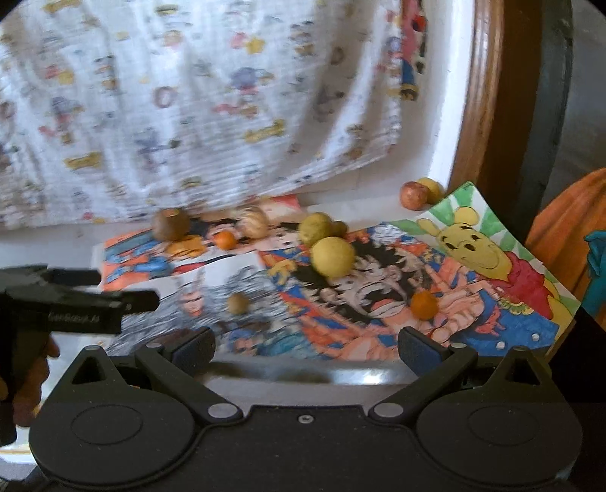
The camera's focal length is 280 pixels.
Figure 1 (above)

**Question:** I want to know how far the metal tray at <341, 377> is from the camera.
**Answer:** 26.5 cm

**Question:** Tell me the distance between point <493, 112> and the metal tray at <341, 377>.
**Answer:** 58.3 cm

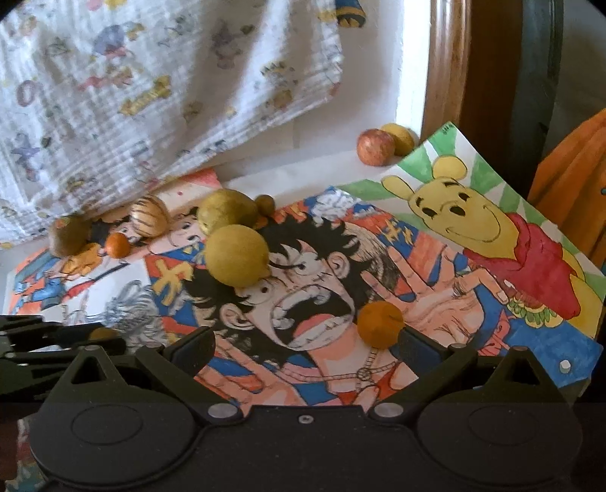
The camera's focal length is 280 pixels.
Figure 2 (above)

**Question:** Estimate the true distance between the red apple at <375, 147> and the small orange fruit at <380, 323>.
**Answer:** 31.6 cm

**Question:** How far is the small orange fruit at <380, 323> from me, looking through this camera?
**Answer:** 20.1 cm

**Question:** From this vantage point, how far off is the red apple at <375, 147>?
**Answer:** 41.4 cm

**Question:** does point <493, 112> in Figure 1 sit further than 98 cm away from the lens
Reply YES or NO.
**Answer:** NO

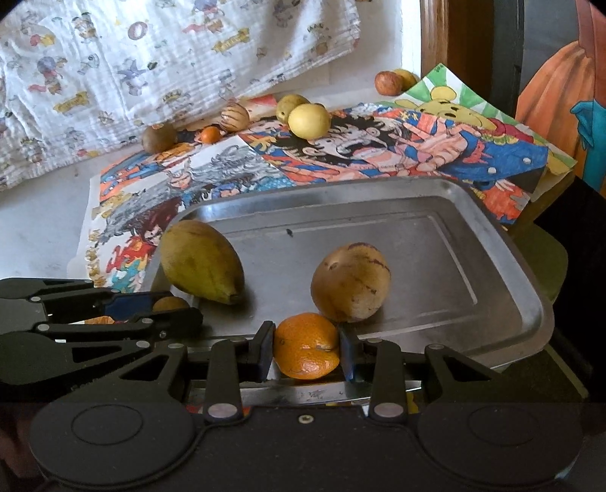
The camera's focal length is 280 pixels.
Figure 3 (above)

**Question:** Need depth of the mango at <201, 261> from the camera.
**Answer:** 17.8 cm

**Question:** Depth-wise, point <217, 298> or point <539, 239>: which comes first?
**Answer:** point <217, 298>

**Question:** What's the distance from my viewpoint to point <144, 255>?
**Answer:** 25.4 cm

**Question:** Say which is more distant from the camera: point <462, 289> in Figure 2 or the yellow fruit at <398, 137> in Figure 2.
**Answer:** the yellow fruit at <398, 137> in Figure 2

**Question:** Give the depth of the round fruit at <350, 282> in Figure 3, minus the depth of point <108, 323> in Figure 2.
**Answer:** -7.1 cm

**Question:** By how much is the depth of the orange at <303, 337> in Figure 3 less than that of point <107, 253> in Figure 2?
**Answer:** 16.3 cm

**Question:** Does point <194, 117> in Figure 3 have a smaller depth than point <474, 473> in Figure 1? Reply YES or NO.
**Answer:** NO

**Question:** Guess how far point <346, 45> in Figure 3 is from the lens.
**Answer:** 47.1 cm

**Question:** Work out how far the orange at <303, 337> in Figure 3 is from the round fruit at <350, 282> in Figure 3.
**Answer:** 4.3 cm

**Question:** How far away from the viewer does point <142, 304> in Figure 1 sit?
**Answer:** 18.7 cm

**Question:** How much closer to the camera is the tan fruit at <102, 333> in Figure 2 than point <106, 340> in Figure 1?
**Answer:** 7.8 cm

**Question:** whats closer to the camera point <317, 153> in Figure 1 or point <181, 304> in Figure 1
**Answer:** point <181, 304> in Figure 1

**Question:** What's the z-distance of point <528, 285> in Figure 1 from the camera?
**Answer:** 39.7 cm

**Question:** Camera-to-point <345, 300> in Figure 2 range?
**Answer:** 24.8 cm

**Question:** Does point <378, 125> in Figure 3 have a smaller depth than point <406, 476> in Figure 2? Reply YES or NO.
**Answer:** NO

